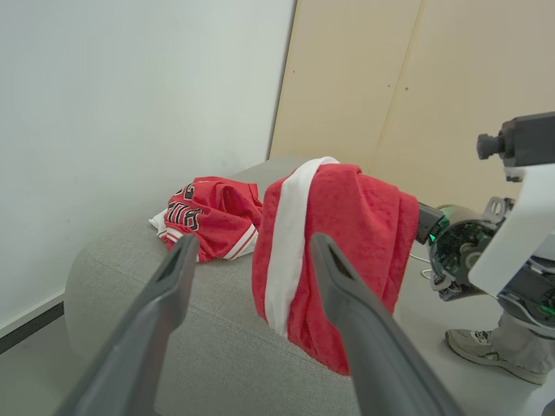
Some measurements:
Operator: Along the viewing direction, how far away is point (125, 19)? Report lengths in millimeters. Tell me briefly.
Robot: In this image, the depth of point (125, 19) is roughly 620mm.
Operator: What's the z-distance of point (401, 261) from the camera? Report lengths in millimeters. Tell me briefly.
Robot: The camera sees point (401, 261) at a depth of 209mm.
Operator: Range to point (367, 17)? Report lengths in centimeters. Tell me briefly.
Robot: Point (367, 17) sits 125.2cm from the camera.
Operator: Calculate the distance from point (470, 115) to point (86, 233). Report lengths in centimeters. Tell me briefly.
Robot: Point (470, 115) and point (86, 233) sit about 151.2cm from each other.
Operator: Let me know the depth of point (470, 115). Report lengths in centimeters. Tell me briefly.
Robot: The distance from the camera to point (470, 115) is 127.1cm.
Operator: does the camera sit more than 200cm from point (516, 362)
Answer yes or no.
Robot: no
